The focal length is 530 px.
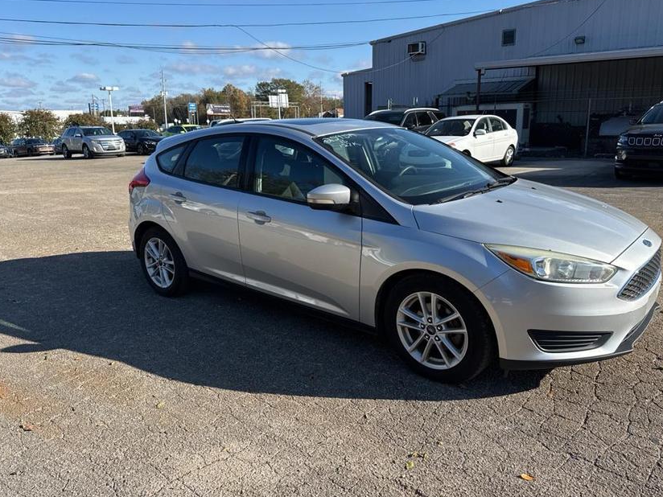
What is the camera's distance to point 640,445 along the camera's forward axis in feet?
8.99

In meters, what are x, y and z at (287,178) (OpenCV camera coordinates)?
(-0.33, -0.54, 4.07)

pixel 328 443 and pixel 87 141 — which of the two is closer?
pixel 328 443

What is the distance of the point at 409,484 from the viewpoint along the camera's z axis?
2.54 meters

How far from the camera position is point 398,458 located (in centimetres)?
273

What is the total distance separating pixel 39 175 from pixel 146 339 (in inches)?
667

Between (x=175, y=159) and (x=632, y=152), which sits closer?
(x=175, y=159)

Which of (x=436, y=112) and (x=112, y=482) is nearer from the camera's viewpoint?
(x=112, y=482)

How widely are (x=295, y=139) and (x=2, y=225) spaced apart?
7275 mm

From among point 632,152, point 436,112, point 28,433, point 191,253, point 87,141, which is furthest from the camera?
point 87,141

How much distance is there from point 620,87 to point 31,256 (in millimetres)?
23506

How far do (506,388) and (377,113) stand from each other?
17.3 metres

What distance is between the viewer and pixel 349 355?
385 cm

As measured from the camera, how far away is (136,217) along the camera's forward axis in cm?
530

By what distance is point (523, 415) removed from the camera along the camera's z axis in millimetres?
3052

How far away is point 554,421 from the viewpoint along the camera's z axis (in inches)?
117

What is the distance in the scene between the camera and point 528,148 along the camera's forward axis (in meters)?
22.4

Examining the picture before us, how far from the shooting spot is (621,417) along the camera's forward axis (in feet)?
9.80

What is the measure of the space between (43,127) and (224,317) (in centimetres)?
6845

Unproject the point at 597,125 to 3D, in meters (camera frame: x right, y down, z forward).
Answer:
(11.09, -5.15, 22.07)

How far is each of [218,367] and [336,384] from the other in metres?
0.87

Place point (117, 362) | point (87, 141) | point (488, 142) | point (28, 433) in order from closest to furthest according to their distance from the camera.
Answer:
point (28, 433) < point (117, 362) < point (488, 142) < point (87, 141)

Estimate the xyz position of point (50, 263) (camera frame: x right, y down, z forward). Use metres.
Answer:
(-3.44, 0.18, 6.59)
